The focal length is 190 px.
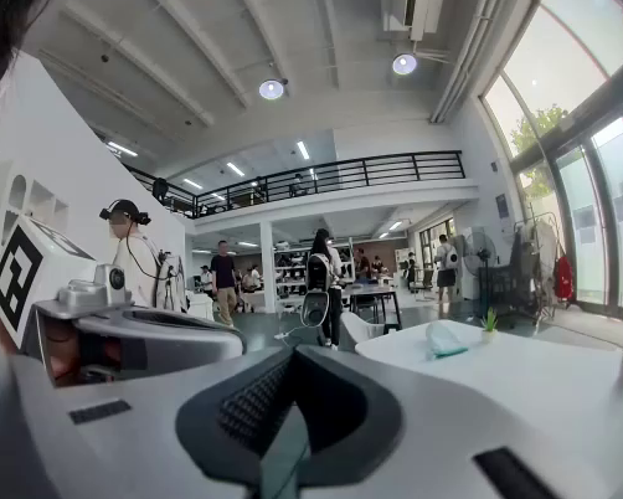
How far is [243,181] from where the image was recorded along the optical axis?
15.931 feet

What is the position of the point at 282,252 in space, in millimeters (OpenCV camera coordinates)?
(-721, 76, 4585)

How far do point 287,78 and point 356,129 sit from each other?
2.100 m

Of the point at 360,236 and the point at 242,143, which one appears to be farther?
the point at 360,236

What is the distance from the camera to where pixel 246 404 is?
2.42 inches

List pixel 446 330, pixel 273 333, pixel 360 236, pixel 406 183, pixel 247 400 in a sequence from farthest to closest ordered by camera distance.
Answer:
pixel 360 236 > pixel 406 183 > pixel 273 333 > pixel 446 330 > pixel 247 400

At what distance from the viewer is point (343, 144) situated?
4313 millimetres

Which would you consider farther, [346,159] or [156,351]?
[346,159]

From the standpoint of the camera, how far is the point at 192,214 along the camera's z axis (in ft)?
16.416

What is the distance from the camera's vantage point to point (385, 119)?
158.79 inches

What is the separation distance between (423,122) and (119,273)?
5.932 meters

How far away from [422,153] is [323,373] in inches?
207.88

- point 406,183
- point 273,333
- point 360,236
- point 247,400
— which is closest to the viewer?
point 247,400

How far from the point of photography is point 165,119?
3.536 meters

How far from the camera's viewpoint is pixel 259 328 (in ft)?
10.756

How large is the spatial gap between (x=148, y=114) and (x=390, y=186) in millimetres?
6306

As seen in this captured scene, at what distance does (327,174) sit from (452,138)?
343.6 cm

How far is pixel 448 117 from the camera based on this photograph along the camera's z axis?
144.98 inches

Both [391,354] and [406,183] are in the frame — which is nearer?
[391,354]

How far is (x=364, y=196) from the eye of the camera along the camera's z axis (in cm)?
403.4

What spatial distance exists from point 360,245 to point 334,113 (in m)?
3.884

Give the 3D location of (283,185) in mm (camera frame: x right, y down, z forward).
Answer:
(-705, -1656, 4654)

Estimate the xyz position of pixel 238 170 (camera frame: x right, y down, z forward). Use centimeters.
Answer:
(-212.2, -236.0, 506.6)
